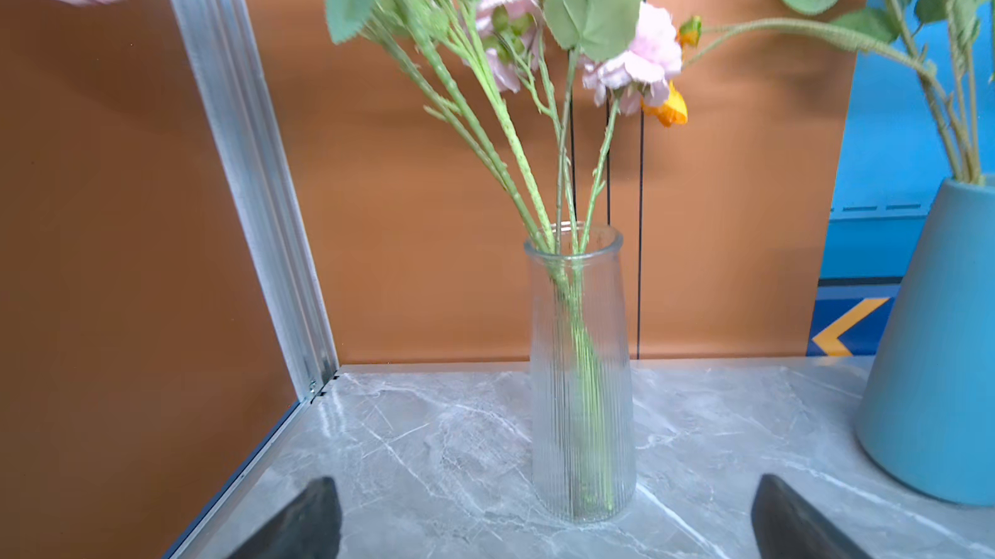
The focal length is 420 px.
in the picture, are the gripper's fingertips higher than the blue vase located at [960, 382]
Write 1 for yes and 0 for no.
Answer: 0
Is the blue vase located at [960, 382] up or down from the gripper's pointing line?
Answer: down
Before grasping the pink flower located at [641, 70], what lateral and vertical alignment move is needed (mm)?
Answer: right by 67, up by 65
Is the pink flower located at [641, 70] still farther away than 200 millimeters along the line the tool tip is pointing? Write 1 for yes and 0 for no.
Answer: 1
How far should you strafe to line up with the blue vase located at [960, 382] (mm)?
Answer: right by 284
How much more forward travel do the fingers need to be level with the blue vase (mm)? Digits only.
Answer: 158
